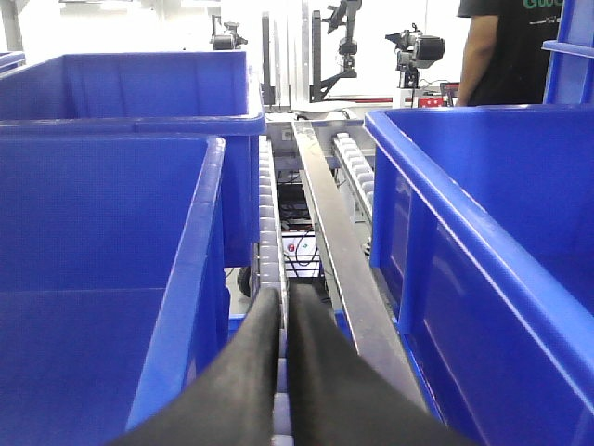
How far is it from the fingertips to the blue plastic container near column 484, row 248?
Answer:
The fingertips are 13 cm from the blue plastic container near column 484, row 248.
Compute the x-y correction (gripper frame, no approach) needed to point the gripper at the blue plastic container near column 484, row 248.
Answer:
Aligning the claw with the blue plastic container near column 484, row 248 in the gripper's frame takes 9 cm to the right and 3 cm down.
